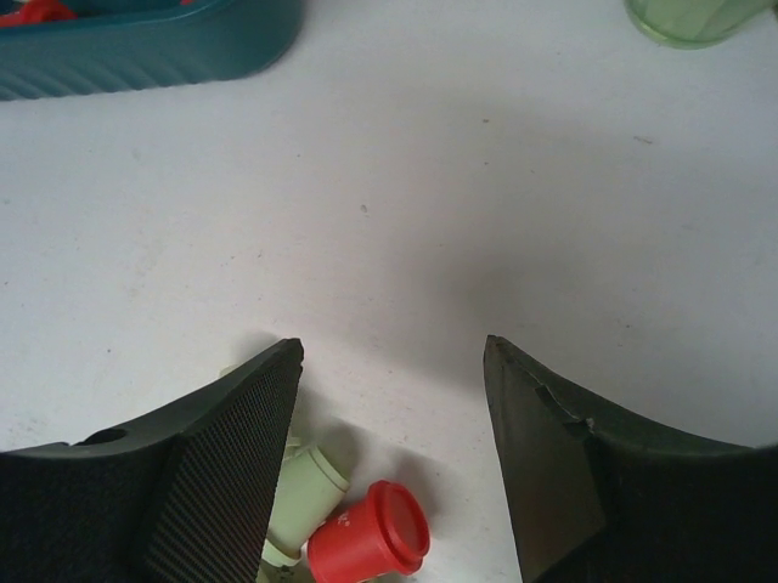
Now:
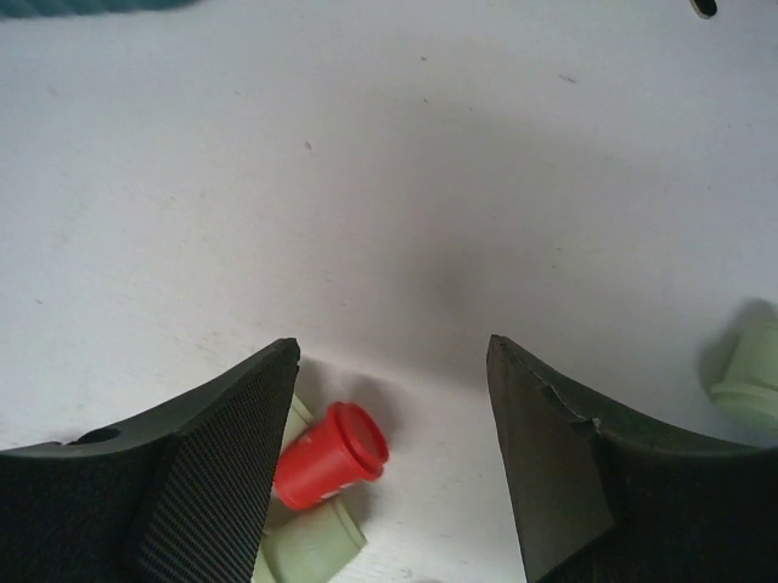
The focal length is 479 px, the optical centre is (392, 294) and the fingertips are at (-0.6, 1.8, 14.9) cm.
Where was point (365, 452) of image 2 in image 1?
[404, 542]
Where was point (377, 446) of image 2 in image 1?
[418, 534]
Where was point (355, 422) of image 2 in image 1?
[396, 505]
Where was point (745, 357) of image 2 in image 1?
out of view
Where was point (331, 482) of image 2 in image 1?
[365, 570]
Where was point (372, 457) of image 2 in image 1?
[411, 548]
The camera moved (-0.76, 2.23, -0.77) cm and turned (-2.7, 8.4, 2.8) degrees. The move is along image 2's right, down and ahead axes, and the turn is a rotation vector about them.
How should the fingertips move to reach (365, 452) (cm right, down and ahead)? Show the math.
Match in image 1: (404, 542)
Lens distortion: small
Without the rotation = (404, 542) rotated by (2.7, -8.4, -2.8) degrees = (345, 516)
Shift in y = 516 - 452 = 64 px
Pixels from centre = 516 - 294 = 222 px
Depth = (focal length × move down - pixels from centre × move ahead) / shift = (479 × 2.23 - 222 × (-0.77)) / 64 = (1068.17 - (-170.94)) / 64 = 1239.11 / 64 = 19.4 cm
Right of the camera = (x - centre x) × depth / focal length = (365 - 392) × 19.4 / 479 = -1.1 cm
Down from the camera = (y - centre y) × depth / focal length = (452 - 294) × 19.4 / 479 = 6.4 cm
From the fingertips = (right, down, depth) - fingertips = (-1.1, 6.4, 19.4) - (-0.6, 1.8, 14.9) = (-0.5, 4.6, 4.5) cm
Between the fingers? no
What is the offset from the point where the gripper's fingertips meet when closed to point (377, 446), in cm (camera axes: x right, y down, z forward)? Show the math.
Match in image 1: (418, 534)
Lens distortion: small
Without the rotation = (418, 534) rotated by (2.7, -8.4, -2.8) degrees = (359, 507)
Shift in y = 507 - 446 = 61 px
Pixels from centre = 507 - 294 = 213 px
Depth = (focal length × move down - pixels from centre × move ahead) / shift = (479 × 2.23 - 213 × (-0.77)) / 61 = (1068.17 - (-164.01)) / 61 = 1232.18 / 61 = 20.2 cm
Right of the camera = (x - centre x) × depth / focal length = (377 - 392) × 20.2 / 479 = -0.6 cm
Down from the camera = (y - centre y) × depth / focal length = (446 - 294) × 20.2 / 479 = 6.4 cm
From the fingertips = (right, down, depth) - fingertips = (-0.6, 6.4, 20.2) - (-0.6, 1.8, 14.9) = (0.0, 4.6, 5.3) cm
Between the fingers? no
